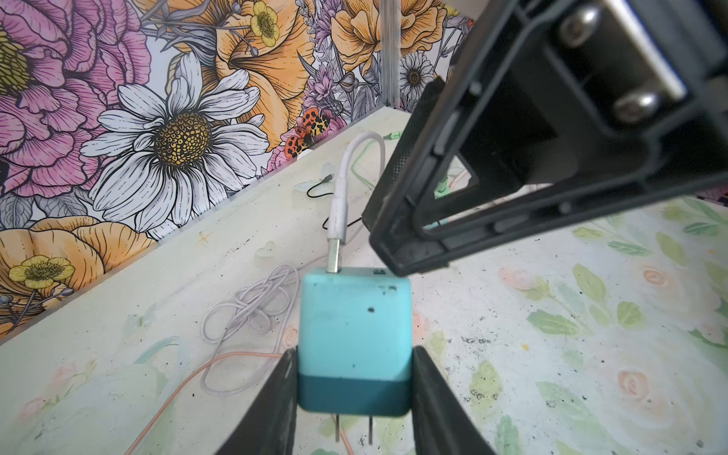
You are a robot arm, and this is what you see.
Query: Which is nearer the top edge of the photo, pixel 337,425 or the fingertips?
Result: The fingertips
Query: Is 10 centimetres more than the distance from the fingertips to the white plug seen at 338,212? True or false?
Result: True
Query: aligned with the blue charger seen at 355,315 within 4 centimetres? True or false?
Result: True
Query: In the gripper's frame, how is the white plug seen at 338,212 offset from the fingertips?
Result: Left 0.6 centimetres, up 4.2 centimetres, forward 3.5 centimetres
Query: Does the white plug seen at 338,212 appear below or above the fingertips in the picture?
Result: Above
